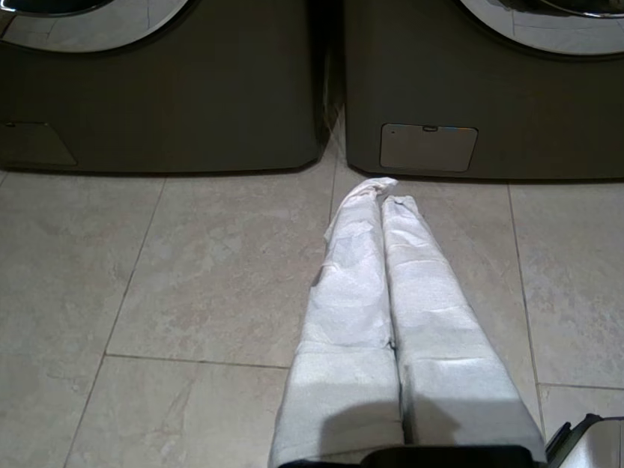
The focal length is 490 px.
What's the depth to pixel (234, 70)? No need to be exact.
31 inches
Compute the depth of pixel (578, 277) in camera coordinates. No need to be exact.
33 inches
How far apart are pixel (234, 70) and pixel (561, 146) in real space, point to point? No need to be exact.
23 inches
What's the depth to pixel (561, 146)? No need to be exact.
33 inches
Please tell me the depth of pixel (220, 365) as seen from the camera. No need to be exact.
31 inches
